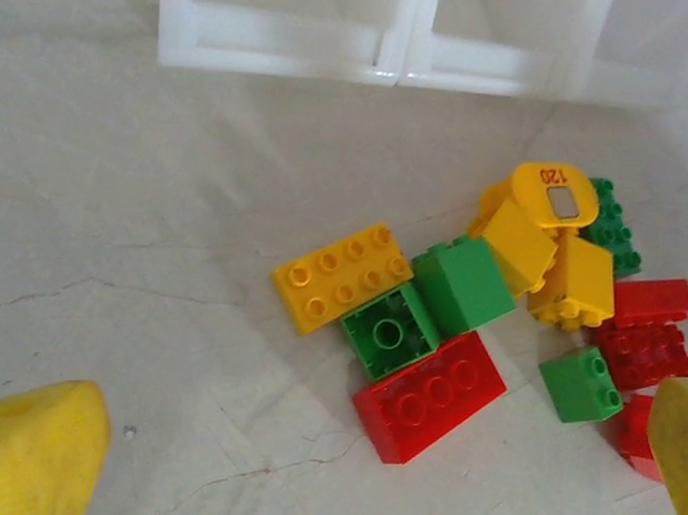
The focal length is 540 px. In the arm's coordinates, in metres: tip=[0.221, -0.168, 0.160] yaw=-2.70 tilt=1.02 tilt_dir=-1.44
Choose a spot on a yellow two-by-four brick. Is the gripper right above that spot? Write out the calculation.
Yellow two-by-four brick: pixel (323, 285)
Where the gripper would land: (206, 457)
Offset right in the picture: about 0.039 m
Offset up in the picture: about 0.071 m
Picture right, in the arm's axes = (cos(yaw), sin(yaw)) = (cos(-2.70), sin(-2.70)) = (-0.904, -0.427)
Picture up, in the arm's axes = (-sin(yaw), cos(yaw)) = (0.427, -0.904)
Move = offset right * picture right + offset up * picture up = 0.039 * (-0.904, -0.427) + 0.071 * (0.427, -0.904) = (-0.005, -0.081) m
New position = tip + move = (0.221, -0.168) + (-0.005, -0.081) = (0.216, -0.249) m
Distance to move = sqrt((-0.005)^2 + (-0.081)^2) = 0.081 m
Lined up (within 0.02 m)? 0.081 >= 0.02, so no
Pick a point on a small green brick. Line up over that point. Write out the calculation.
Small green brick: pixel (578, 379)
Where the gripper would land: (206, 457)
Offset right in the picture: about 0.171 m
Offset up in the picture: about 0.039 m
Picture right, in the arm's axes = (cos(yaw), sin(yaw)) = (cos(-2.70), sin(-2.70)) = (-0.904, -0.427)
Picture up, in the arm's axes = (-sin(yaw), cos(yaw)) = (0.427, -0.904)
Move = offset right * picture right + offset up * picture up = 0.171 * (-0.904, -0.427) + 0.039 * (0.427, -0.904) = (-0.138, -0.108) m
New position = tip + move = (0.221, -0.168) + (-0.138, -0.108) = (0.083, -0.276) m
Distance to move = sqrt((-0.138)^2 + (-0.108)^2) = 0.175 m
Lined up before moving (within 0.02 m)? 0.175 >= 0.02, so no
